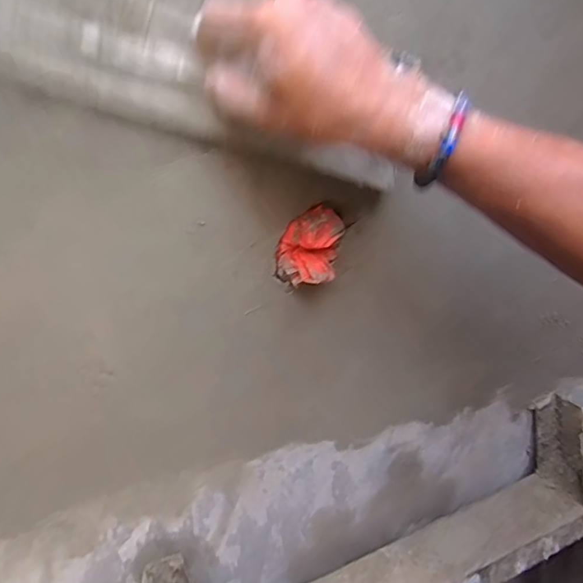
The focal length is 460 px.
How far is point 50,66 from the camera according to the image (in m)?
0.281

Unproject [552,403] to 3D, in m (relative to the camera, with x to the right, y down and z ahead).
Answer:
(0.339, 0.142, 0.597)

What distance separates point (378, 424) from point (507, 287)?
0.658 feet

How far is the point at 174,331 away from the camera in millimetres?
386

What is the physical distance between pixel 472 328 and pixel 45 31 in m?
0.454

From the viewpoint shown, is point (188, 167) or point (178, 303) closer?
point (188, 167)

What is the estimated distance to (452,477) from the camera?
60.0 cm

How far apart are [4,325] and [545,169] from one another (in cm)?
37.2

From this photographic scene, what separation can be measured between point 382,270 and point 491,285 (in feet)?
0.391

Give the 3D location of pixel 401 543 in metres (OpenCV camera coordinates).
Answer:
(0.131, 0.293, 0.566)

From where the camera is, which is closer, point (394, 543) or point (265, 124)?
point (265, 124)

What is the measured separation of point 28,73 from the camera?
0.919ft

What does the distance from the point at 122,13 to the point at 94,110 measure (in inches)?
2.51

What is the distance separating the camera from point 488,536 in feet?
1.830

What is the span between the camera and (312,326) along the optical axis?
0.437 m

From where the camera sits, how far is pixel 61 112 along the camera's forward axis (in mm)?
295

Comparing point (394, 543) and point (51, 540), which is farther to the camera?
point (394, 543)

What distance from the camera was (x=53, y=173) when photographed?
0.310 m

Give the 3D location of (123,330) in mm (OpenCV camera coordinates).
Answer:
(-131, 29, 372)

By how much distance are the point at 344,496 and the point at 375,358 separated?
0.567 feet

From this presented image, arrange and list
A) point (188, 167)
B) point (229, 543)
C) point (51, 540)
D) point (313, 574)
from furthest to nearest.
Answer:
point (313, 574)
point (229, 543)
point (51, 540)
point (188, 167)

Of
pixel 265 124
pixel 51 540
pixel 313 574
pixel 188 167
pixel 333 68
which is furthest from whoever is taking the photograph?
pixel 313 574

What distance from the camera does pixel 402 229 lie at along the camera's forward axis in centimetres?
40.5
